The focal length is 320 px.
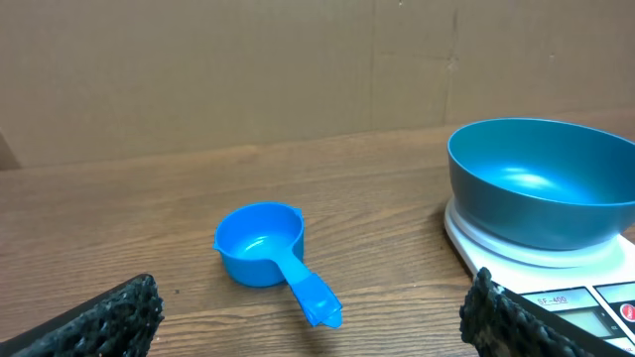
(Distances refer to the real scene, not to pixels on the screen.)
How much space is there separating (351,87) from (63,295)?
1.631 ft

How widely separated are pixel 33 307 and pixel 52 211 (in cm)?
19.4

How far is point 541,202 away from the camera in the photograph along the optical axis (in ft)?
0.77

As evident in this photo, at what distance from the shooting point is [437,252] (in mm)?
336

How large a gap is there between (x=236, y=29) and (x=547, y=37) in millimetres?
545

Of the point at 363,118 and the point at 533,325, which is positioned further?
the point at 363,118

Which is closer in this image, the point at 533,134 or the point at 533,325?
the point at 533,325

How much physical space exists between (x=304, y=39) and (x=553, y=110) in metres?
0.52

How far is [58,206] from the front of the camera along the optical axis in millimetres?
462

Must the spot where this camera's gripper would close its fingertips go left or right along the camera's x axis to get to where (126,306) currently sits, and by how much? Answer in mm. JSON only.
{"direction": "left", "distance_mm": 48}

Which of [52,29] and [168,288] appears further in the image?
[52,29]

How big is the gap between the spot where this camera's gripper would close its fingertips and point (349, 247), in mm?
260

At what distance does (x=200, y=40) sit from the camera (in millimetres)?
518

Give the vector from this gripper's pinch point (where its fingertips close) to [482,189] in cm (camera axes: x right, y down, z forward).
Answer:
(13.7, -2.5, 17.2)

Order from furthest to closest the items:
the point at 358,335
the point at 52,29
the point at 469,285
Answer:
1. the point at 52,29
2. the point at 469,285
3. the point at 358,335

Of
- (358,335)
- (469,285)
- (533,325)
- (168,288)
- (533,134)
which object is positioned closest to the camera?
(533,325)

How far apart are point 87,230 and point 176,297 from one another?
0.20 meters

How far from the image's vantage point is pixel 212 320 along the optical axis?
0.926ft

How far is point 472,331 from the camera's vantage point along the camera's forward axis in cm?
9.7

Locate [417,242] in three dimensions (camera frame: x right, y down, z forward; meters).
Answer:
(0.107, 0.069, 0.351)

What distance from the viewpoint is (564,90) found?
2.052 feet

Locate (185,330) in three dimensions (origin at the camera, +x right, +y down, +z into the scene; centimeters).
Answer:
(-11.5, 13.0, 27.5)

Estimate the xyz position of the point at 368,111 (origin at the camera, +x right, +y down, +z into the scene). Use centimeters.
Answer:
(9.3, -12.7, 60.6)

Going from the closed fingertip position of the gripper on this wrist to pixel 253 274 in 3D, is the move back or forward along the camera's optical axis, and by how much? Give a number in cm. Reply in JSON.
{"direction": "forward", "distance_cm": 19.4}

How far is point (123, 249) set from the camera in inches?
14.65

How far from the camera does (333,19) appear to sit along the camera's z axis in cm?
52.5

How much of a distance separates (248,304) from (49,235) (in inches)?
11.91
